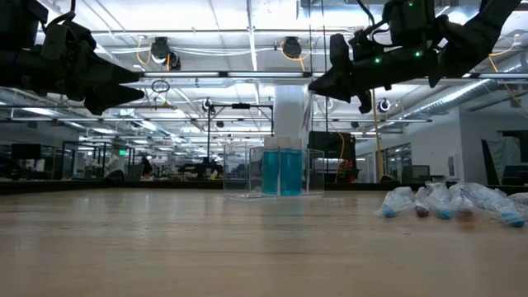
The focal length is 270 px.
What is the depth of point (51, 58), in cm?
31.7
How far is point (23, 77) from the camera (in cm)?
36.7
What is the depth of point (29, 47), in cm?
41.3
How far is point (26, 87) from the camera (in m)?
0.385
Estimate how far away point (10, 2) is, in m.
0.371
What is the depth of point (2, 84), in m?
0.378
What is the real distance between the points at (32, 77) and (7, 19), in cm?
8.5
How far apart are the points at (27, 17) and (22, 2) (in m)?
0.020
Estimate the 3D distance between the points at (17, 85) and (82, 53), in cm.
11.6
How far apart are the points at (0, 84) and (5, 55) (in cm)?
4.4
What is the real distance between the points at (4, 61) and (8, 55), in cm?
1.0
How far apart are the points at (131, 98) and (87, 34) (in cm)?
11.2
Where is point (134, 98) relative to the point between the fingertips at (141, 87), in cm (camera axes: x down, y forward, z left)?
1.5, 2.1, 2.2
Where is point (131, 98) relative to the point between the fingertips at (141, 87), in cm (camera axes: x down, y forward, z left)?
1.5, 2.0, 2.6
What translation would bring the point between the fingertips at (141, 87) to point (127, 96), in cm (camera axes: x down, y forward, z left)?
1.1, 2.0, 3.3
